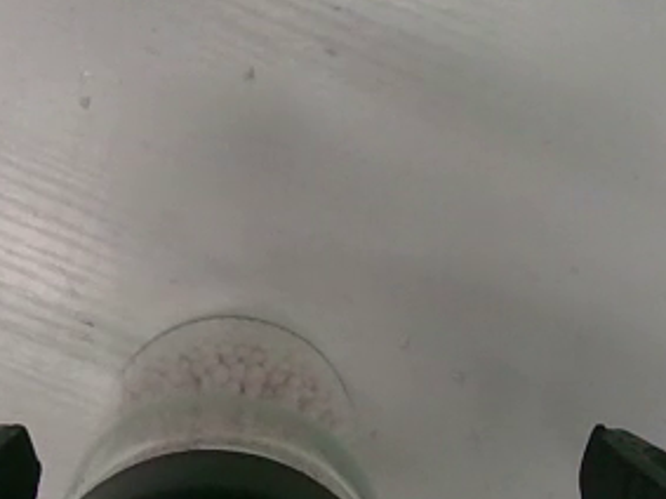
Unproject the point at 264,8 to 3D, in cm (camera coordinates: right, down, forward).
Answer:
(-1.6, -5.6, 22.0)

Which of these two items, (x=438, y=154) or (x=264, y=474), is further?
(x=438, y=154)

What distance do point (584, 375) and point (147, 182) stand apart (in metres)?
0.122

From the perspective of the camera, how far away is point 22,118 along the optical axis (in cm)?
22.0

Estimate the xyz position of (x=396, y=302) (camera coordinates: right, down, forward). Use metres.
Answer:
(0.016, 0.014, 0.235)

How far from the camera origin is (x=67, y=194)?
0.224 meters

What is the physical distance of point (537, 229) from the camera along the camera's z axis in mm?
234

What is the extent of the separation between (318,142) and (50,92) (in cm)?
6.4

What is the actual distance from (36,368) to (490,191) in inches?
4.82

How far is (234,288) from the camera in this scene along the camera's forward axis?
23.2 cm

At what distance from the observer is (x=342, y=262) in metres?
0.232

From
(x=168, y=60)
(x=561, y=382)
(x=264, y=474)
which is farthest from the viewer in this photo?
(x=561, y=382)

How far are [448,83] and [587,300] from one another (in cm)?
6.6

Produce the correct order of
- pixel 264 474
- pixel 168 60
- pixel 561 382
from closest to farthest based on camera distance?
pixel 264 474 → pixel 168 60 → pixel 561 382

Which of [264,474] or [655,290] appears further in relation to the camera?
[655,290]

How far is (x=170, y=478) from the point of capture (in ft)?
0.404

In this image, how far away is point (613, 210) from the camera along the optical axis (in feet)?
0.770

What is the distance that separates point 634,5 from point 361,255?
8.7 cm

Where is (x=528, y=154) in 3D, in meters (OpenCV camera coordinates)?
(0.048, -0.023, 0.231)

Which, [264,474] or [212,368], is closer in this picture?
[264,474]

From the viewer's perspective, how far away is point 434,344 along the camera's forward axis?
0.238 m

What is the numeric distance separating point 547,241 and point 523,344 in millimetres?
27

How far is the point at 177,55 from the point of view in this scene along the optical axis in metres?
0.220
